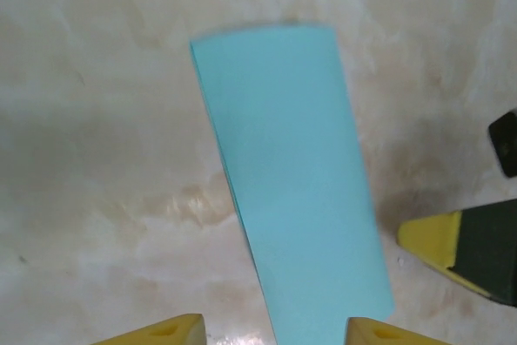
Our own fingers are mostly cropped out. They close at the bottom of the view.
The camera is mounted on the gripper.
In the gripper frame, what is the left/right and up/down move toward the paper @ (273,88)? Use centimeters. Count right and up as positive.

[-0.1, 4.9]

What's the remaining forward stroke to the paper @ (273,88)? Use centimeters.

13.0

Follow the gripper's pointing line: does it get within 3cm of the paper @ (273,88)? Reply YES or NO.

NO

